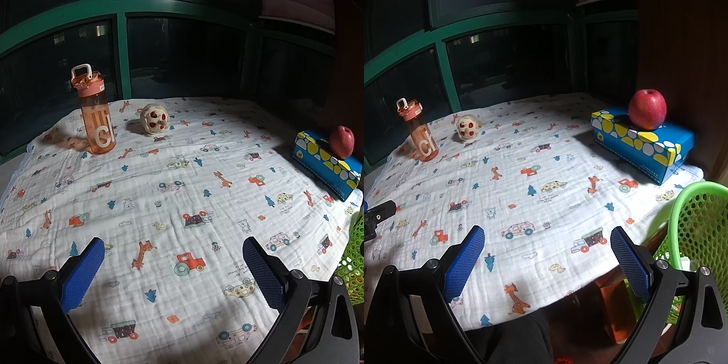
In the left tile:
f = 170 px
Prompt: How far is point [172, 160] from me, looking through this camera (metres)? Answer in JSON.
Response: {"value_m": 0.404}

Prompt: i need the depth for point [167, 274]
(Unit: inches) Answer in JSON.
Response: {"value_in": 8.5}

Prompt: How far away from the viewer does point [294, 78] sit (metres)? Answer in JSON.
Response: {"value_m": 0.551}

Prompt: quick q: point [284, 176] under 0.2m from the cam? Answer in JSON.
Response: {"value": false}

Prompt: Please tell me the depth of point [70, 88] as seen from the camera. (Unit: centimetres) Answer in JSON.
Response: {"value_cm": 46.0}

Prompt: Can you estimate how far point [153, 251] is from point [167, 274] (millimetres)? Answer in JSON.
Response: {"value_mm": 41}

